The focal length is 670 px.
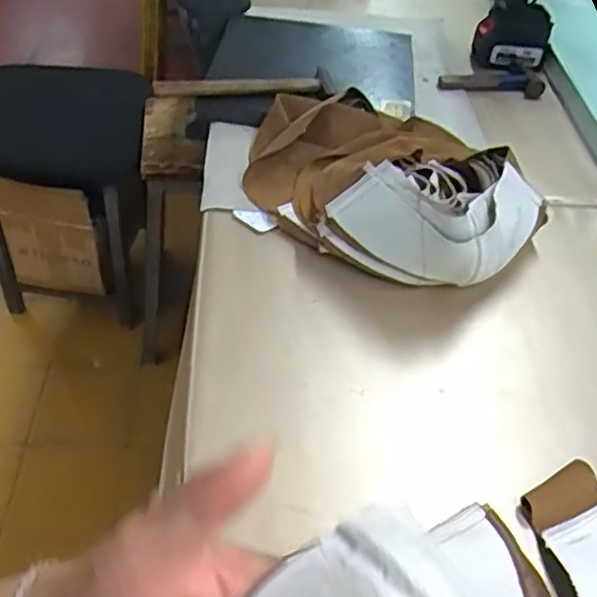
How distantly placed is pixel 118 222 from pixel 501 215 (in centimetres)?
86.9

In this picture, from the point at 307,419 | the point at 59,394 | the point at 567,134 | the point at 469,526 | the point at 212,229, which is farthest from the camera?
the point at 59,394

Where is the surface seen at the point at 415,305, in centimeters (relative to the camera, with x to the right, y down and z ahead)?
(12.3, 0.7, 70.3)

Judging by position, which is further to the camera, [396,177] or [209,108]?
[209,108]

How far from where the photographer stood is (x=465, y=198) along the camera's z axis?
71.6cm

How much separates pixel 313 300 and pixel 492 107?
0.528 metres

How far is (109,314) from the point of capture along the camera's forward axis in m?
1.554

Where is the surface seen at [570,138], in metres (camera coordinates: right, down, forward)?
(0.402, -0.236, 0.990)

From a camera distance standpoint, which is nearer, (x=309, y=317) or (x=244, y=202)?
(x=309, y=317)

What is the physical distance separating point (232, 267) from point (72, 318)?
914 millimetres

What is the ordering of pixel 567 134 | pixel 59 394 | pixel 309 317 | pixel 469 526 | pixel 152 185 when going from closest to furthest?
pixel 469 526 < pixel 309 317 < pixel 567 134 < pixel 152 185 < pixel 59 394

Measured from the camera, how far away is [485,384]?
63.9cm

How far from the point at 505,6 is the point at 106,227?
83.4 centimetres

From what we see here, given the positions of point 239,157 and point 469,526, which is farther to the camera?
point 239,157

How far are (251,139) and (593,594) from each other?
0.647 m

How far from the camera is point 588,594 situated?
0.489m

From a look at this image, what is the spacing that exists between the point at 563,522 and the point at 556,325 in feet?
0.768

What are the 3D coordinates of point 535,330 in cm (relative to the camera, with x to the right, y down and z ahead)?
(24.6, 3.3, 69.9)

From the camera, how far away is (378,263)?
69.6 centimetres

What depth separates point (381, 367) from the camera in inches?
25.29

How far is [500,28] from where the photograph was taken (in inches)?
41.87

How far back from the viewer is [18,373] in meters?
1.431

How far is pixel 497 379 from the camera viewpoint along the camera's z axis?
2.116 feet
